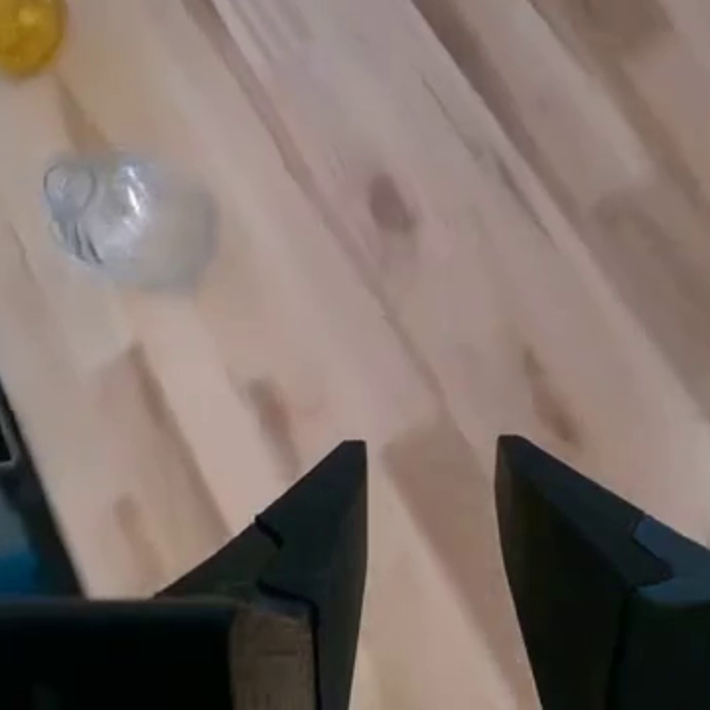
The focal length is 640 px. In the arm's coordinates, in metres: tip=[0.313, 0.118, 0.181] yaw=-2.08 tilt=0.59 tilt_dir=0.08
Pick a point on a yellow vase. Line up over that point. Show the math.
Yellow vase: pixel (10, 30)
Going straight down, the gripper lands at: (543, 447)
Error right in the picture ≈ -0.291 m
Error up in the picture ≈ 0.237 m
Picture right, in the arm's axes = (cos(yaw), sin(yaw)) = (cos(-2.08), sin(-2.08)) = (-0.487, -0.873)
Picture up, in the arm's axes = (-sin(yaw), cos(yaw)) = (0.873, -0.487)
Move = error right * picture right + error up * picture up = -0.291 * (-0.487, -0.873) + 0.237 * (0.873, -0.487) = (0.349, 0.139) m
Target = tip + move = (0.313, 0.118) + (0.349, 0.139) = (0.662, 0.257) m
Length of the move = sqrt(0.349^2 + 0.139^2) = 0.376 m
Lined up to begin with (within 0.02 m)? 0.376 >= 0.02, so no
